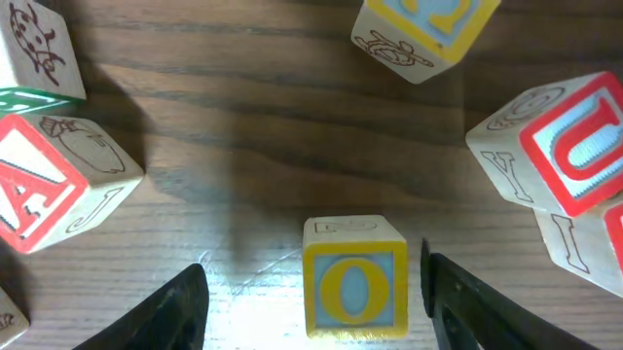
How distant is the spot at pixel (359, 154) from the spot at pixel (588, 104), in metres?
0.066 metres
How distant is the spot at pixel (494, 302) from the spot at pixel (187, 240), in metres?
0.100 metres
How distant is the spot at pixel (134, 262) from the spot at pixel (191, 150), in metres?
0.049 metres
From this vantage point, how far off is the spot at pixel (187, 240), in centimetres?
11.9 centimetres
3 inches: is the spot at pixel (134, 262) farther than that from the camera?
yes
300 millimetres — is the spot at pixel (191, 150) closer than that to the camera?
yes
